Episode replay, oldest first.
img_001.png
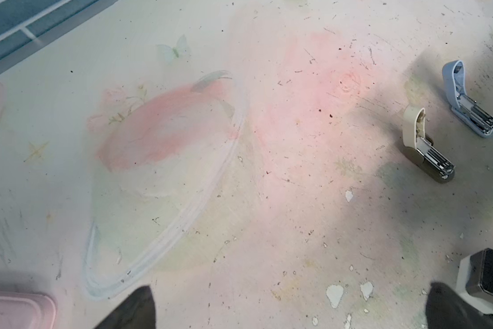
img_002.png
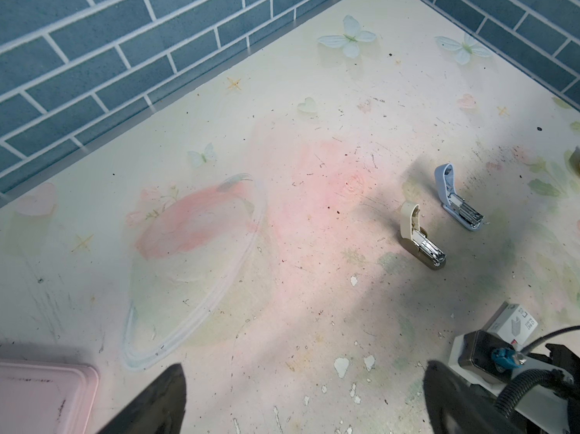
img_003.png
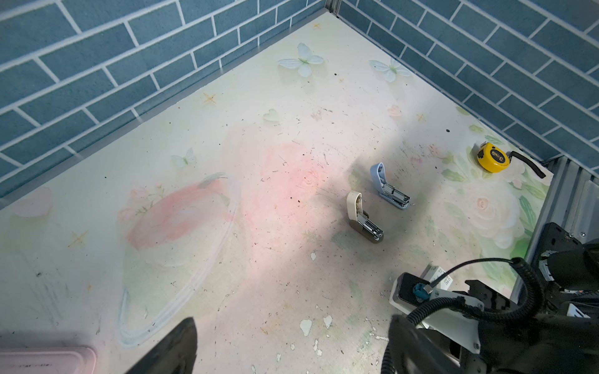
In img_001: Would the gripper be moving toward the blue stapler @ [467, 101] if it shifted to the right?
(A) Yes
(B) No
(A) Yes
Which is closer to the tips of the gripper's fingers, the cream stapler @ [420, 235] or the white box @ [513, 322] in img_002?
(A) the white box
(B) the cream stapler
(B) the cream stapler
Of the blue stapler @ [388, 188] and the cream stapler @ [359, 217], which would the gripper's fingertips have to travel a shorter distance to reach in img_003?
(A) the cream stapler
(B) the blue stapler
(A) the cream stapler
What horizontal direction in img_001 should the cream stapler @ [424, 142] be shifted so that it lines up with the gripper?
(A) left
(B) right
(A) left
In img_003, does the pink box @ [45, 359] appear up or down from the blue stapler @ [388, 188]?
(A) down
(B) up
(A) down
